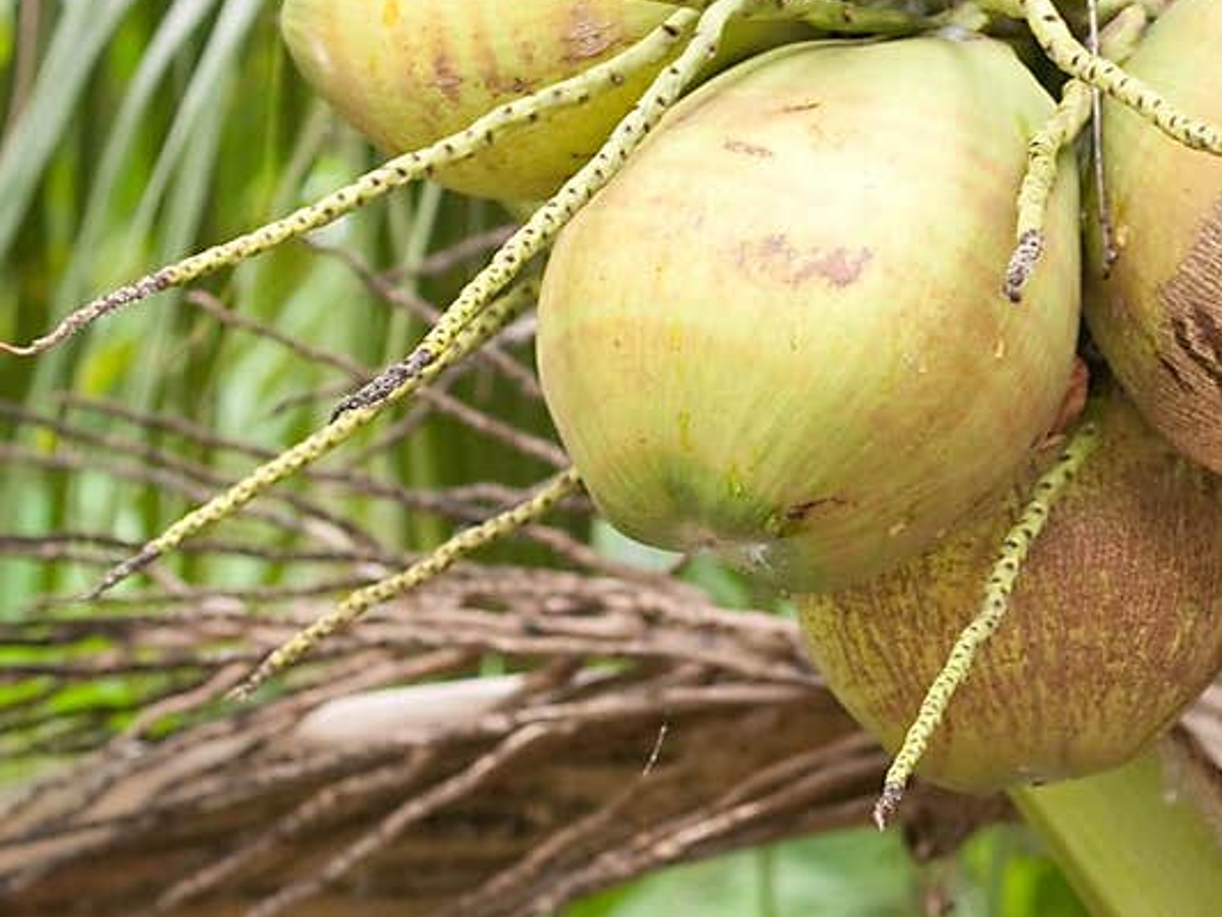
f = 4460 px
the green coconut @ (816, 311) physical width:
0.2m
the bunch of coconuts camera range:
1.5m
